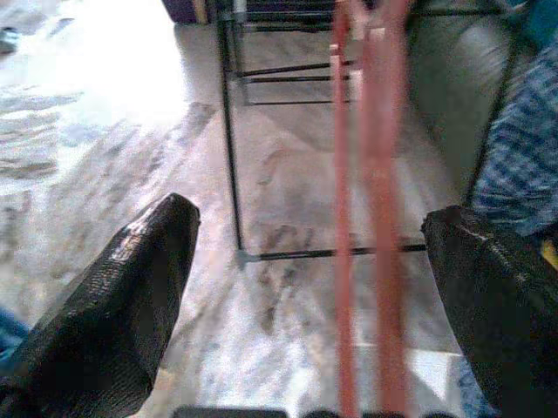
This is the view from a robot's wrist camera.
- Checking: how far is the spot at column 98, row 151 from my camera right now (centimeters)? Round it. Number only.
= 108
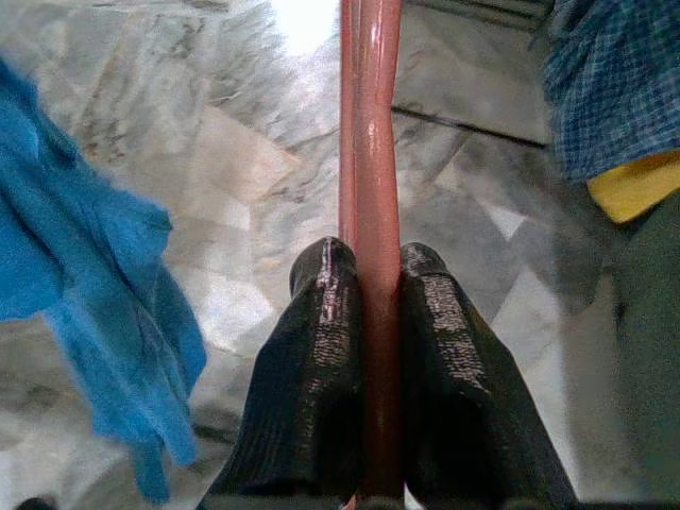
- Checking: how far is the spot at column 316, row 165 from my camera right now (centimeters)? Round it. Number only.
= 107
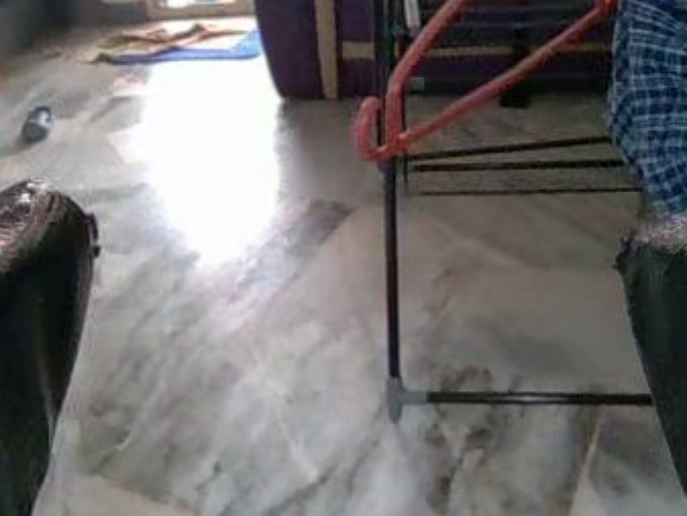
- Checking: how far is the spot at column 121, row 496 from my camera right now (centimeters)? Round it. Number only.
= 107
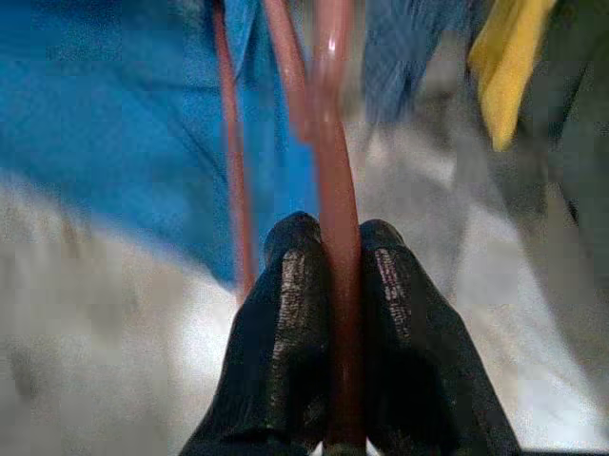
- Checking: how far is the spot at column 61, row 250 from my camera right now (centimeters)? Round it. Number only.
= 102
